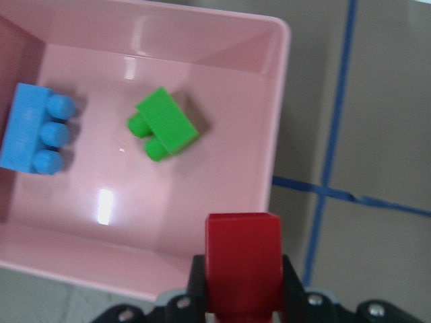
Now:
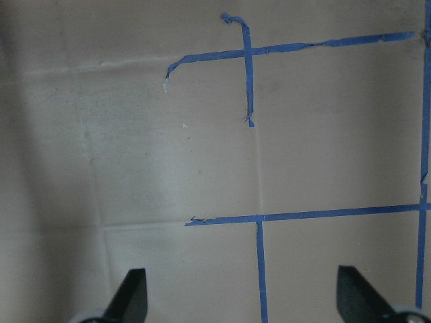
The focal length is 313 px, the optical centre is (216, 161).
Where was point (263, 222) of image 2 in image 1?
out of view
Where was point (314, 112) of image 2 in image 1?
out of view
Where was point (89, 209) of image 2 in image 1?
out of view
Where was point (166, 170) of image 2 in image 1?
out of view
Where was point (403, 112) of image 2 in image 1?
out of view
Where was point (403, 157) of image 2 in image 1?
out of view
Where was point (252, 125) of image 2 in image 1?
out of view
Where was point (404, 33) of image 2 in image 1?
out of view
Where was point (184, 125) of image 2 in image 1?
out of view
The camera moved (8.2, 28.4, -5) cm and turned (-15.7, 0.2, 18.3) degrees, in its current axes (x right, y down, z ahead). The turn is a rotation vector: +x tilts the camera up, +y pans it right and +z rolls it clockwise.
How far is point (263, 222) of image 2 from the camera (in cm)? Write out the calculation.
Match in image 1: out of view, so can't triangulate
Depth by eye ~ 47.7 cm
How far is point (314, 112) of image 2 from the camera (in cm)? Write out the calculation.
Match in image 1: out of view, so can't triangulate
Depth by eye ~ 44.2 cm
